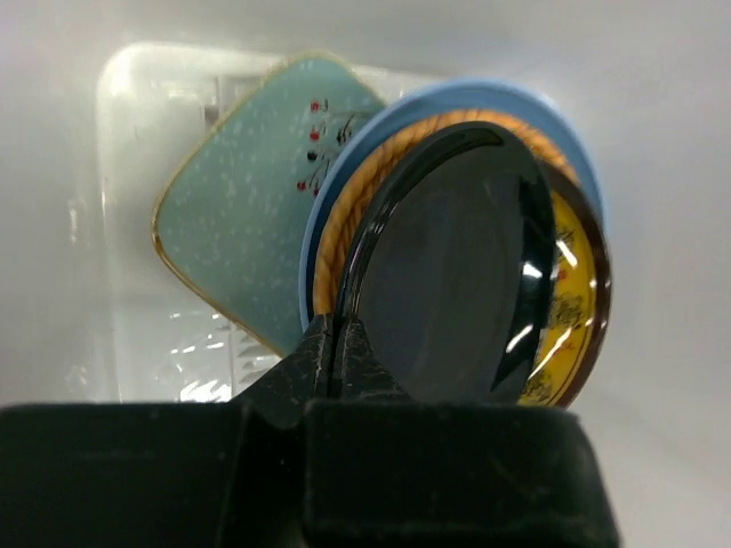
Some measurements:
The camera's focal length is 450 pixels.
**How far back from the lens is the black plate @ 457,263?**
19.4 cm.

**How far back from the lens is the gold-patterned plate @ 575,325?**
25.4 cm.

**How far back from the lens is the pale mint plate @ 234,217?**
20.0 cm.

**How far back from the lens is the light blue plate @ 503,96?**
22.8 cm.

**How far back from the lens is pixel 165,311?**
23.0 cm.

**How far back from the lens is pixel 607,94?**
28.3 cm.

